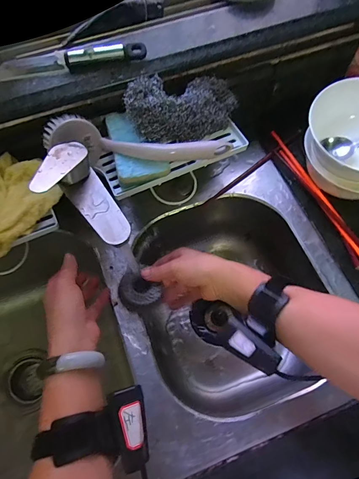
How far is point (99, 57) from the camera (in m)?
0.417
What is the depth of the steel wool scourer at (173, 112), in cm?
45.4
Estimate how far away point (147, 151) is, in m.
0.418
